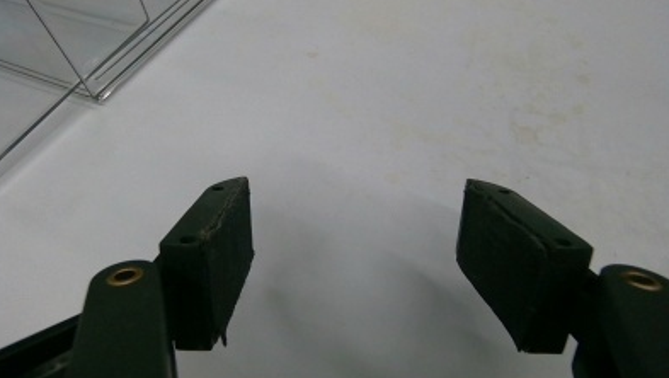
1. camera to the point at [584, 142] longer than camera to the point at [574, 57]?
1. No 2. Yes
1
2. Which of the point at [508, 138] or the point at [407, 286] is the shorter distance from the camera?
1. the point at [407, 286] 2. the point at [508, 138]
1
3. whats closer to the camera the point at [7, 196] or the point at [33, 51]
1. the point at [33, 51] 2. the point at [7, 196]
2
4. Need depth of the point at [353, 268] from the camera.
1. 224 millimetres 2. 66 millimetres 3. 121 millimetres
3
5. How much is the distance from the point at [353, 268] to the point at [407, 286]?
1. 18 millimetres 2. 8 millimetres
1
